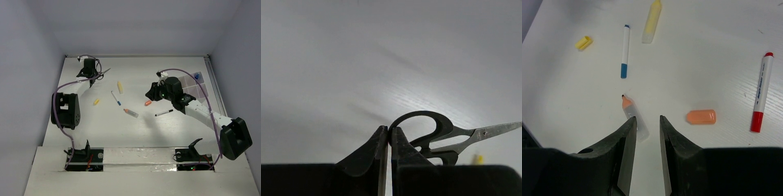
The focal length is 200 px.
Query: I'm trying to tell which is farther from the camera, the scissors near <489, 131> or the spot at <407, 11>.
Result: spot at <407, 11>
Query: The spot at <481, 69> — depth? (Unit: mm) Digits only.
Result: 259
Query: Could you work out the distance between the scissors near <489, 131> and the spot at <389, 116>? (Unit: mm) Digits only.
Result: 111
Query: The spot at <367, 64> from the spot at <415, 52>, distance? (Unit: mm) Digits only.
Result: 59
